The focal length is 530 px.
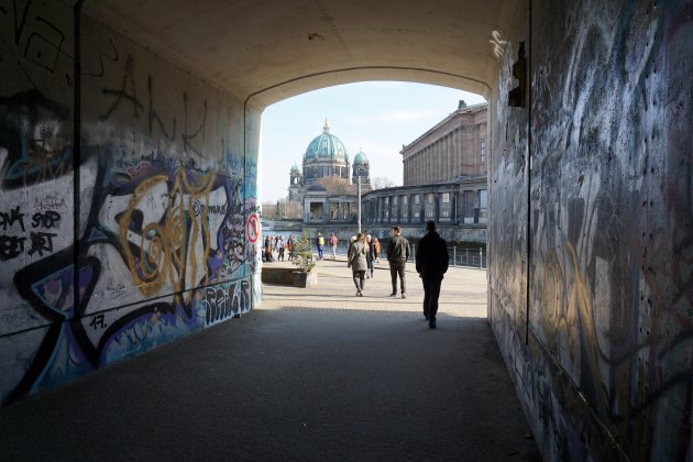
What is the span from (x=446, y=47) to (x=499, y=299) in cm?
392

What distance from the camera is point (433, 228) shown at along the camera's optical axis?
9430 mm

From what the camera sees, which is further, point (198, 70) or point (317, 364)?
point (198, 70)

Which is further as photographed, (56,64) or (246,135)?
(246,135)

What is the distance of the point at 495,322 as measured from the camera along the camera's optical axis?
819 cm

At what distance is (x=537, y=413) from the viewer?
4168 millimetres

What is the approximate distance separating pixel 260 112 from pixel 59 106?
18.8 ft

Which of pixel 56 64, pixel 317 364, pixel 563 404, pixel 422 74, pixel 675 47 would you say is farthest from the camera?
pixel 422 74

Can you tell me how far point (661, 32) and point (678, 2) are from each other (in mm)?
144

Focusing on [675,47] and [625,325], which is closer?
[675,47]

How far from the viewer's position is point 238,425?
15.0 ft

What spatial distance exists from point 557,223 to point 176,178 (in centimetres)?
585

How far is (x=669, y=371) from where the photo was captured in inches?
69.1

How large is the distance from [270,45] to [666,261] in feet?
23.6

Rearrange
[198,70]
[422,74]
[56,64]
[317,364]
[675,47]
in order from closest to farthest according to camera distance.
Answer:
[675,47] < [56,64] < [317,364] < [198,70] < [422,74]

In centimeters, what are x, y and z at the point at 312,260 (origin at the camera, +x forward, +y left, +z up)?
(1570, 100, -87)

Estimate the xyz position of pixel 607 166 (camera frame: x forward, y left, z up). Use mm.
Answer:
(2447, -1213, 299)

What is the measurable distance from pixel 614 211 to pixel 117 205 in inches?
227

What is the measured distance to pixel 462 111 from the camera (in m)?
65.2

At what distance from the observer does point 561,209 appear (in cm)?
344

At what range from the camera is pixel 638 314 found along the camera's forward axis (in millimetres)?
2025

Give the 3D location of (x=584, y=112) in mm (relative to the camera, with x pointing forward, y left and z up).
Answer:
(2898, -1310, 650)

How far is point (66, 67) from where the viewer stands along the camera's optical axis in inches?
221
